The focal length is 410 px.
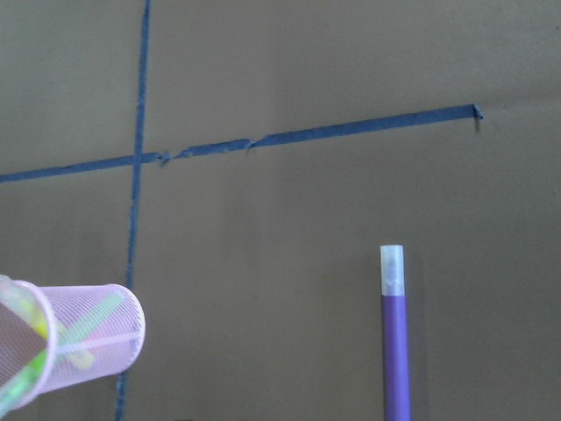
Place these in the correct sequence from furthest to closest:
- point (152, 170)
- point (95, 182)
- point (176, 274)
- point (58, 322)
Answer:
point (95, 182), point (152, 170), point (176, 274), point (58, 322)

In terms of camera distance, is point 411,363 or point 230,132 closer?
point 411,363

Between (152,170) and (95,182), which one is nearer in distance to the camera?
(152,170)

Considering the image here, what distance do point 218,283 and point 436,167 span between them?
199mm

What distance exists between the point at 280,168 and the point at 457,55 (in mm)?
161

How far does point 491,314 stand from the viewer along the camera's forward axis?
10.55 inches

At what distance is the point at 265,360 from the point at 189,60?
288 millimetres

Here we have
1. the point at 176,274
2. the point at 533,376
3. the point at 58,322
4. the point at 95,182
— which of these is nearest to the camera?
the point at 533,376

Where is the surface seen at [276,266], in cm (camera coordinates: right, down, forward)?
(-0.4, 4.6, 33.0)

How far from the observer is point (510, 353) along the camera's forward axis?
0.855 feet

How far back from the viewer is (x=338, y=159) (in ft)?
1.067

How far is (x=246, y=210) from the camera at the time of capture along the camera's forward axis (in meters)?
0.349

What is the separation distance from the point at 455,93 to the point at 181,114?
243 millimetres

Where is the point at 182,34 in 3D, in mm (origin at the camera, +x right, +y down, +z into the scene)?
(-100, -176, 409)

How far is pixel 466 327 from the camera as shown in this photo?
272 mm

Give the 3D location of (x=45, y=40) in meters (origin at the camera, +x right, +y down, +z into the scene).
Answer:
(-0.287, -0.204, 0.490)

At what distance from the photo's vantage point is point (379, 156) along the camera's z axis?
313 millimetres

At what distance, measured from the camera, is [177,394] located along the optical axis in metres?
0.345

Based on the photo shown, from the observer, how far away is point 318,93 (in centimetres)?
34.1

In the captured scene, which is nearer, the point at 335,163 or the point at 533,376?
the point at 533,376

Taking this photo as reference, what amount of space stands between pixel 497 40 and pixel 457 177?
0.345 feet

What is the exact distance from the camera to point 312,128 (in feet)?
1.110

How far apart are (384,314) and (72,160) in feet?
1.177
